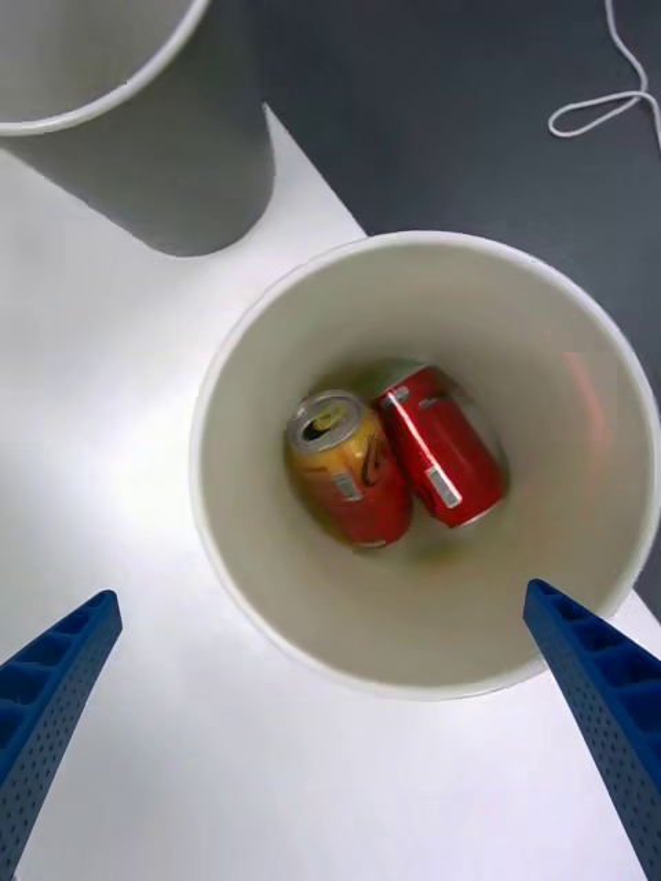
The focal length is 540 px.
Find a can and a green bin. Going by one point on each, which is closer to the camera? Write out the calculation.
Can: pixel (346, 471), depth ≈ 35.8 cm
Green bin: pixel (233, 552), depth ≈ 26.5 cm
Comparison: 26.5 < 35.8
Answer: green bin
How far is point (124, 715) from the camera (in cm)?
48.7
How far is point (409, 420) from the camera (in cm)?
40.4
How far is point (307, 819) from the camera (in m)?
0.467
